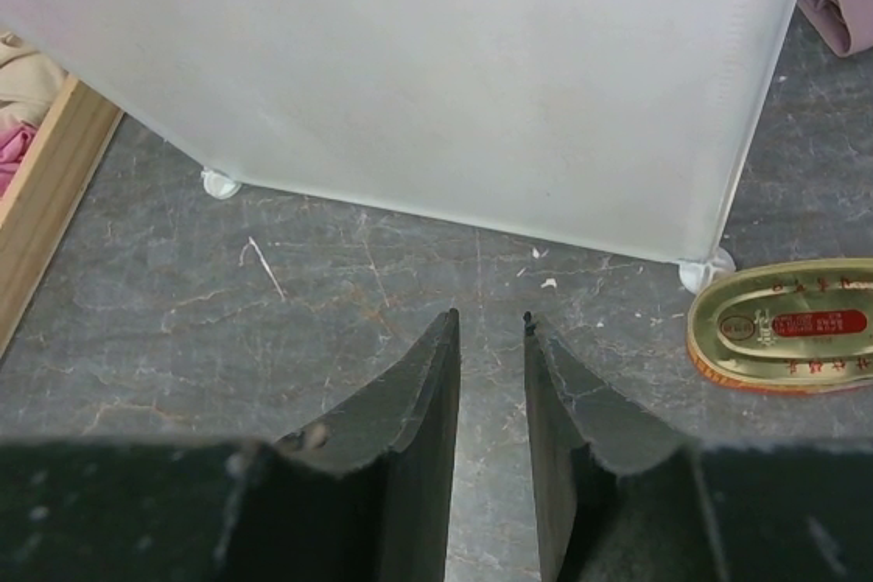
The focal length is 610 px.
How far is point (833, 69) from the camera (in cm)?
43.7
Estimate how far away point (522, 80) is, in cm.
24.9
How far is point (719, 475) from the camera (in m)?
0.032
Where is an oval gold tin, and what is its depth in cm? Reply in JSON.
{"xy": [825, 324], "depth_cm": 34.8}
